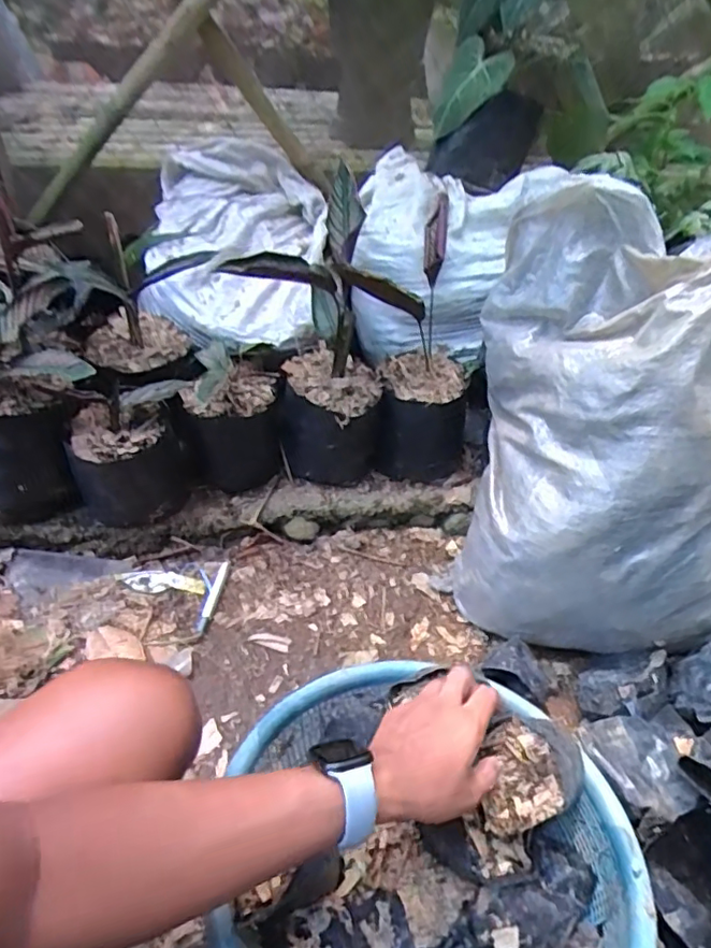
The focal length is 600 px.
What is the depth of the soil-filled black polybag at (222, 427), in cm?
96.3
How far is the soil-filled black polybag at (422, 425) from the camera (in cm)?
102.3
